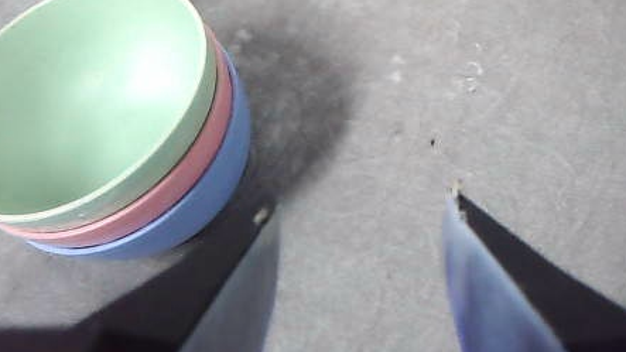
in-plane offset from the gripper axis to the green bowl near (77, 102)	7.0 inches left, 3.3 inches down
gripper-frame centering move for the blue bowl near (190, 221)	3.6 inches left, 4.6 inches down
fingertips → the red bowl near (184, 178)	8.1 inches
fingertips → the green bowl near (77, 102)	12.7 inches
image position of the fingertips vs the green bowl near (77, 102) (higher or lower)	lower
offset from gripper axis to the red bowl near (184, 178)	3.5 inches left, 3.4 inches down
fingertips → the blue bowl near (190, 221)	9.0 inches
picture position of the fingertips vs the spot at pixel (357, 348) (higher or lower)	higher
